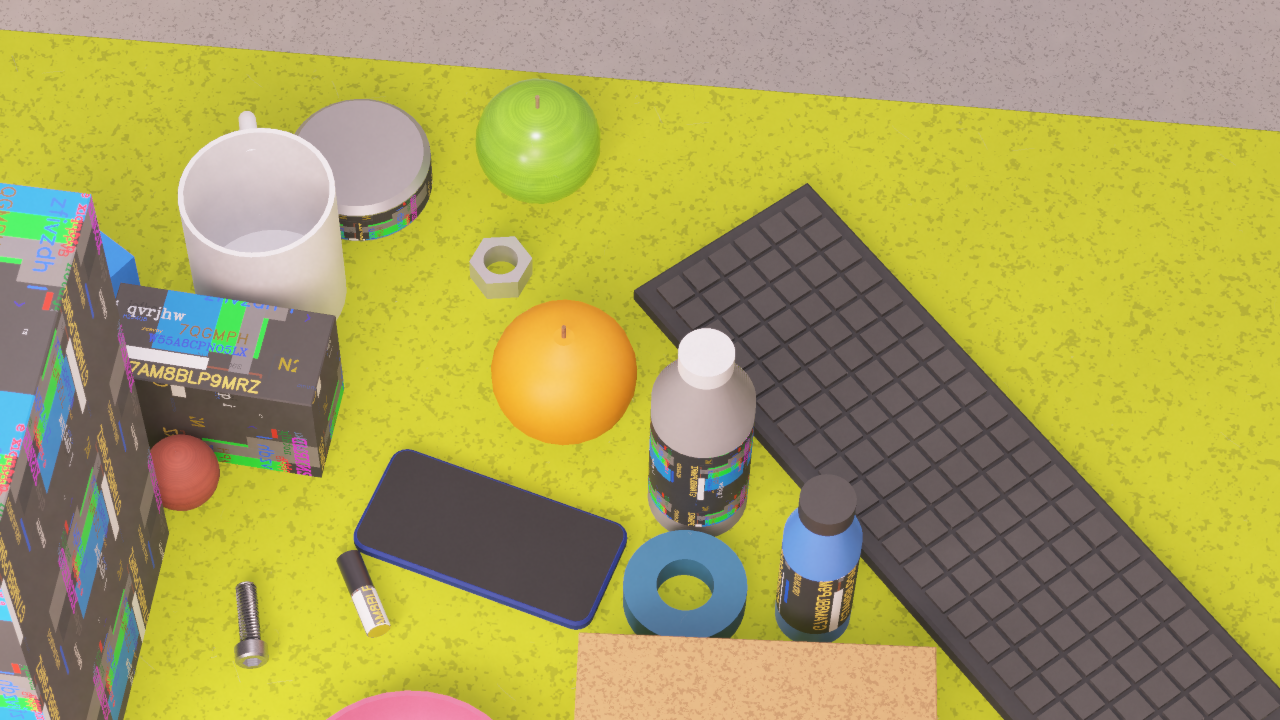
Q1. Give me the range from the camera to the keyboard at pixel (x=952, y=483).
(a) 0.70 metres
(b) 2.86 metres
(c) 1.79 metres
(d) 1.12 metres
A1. (c) 1.79 metres

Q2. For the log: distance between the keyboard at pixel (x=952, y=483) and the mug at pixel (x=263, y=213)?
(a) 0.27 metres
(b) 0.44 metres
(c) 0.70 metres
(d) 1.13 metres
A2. (b) 0.44 metres

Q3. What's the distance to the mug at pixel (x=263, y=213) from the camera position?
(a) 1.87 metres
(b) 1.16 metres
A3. (a) 1.87 metres

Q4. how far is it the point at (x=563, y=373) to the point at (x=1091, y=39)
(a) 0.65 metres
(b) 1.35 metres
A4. (b) 1.35 metres

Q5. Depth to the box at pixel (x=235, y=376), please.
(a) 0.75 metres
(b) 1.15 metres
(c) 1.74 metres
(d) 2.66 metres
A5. (c) 1.74 metres

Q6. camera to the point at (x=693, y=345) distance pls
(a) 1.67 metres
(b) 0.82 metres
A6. (a) 1.67 metres

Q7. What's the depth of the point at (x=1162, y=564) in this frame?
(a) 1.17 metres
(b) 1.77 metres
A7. (b) 1.77 metres

